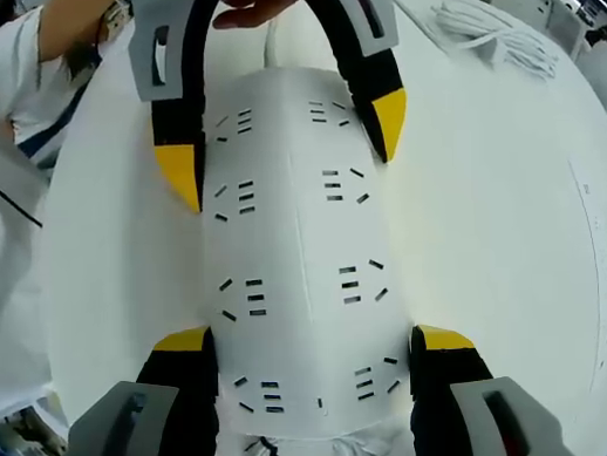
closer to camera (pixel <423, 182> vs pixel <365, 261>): Pixel <365, 261>
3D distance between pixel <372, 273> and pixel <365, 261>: 0.6 cm
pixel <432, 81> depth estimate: 16.7 cm
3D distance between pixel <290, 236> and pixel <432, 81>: 18.7 cm
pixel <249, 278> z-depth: 10.4 cm
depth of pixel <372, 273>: 10.6 cm
